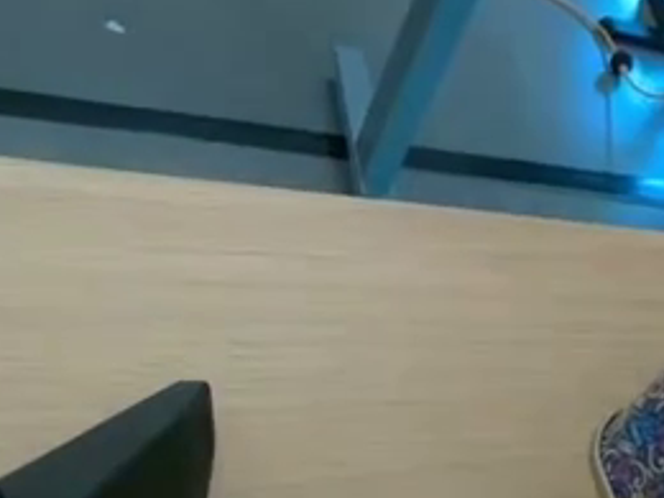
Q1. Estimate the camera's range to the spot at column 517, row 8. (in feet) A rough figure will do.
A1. 7ft

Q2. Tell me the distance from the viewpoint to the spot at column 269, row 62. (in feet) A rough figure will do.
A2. 6ft

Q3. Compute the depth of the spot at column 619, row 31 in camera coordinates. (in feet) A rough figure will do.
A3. 8ft

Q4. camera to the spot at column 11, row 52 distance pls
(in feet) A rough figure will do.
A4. 5ft

